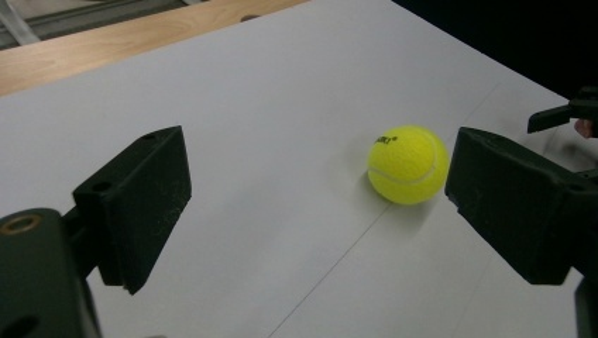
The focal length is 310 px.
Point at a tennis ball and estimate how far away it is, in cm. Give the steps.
Pixel: (408, 165)
Opposite edges: (379, 194), (436, 137)
Apparent size = sqrt((436 - 379)^2 + (194 - 137)^2) = 81 px
Actual size: about 6.4 cm
Distance = focal length * actual size / apparent size = 310 * 6.4 / 81 = 24.5 cm
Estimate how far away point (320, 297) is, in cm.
21.5
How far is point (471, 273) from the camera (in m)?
0.251
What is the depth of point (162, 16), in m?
0.427
